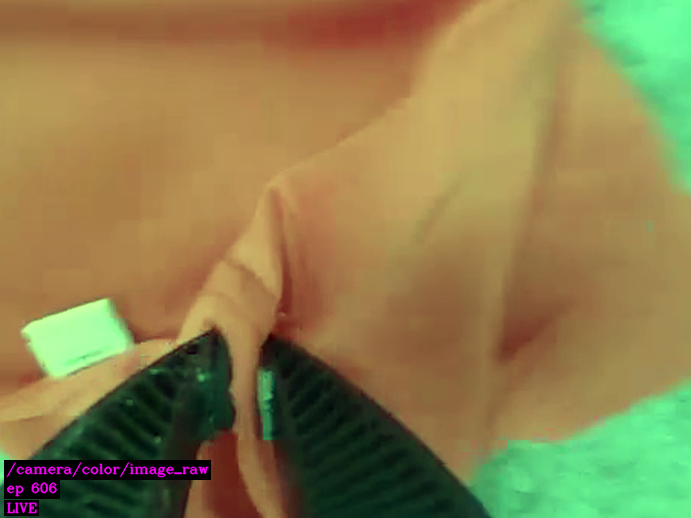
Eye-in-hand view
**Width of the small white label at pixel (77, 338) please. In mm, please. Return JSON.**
{"result_mm": 14}

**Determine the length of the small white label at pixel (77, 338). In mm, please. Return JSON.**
{"result_mm": 22}

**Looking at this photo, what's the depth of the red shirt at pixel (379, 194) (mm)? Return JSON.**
{"result_mm": 148}

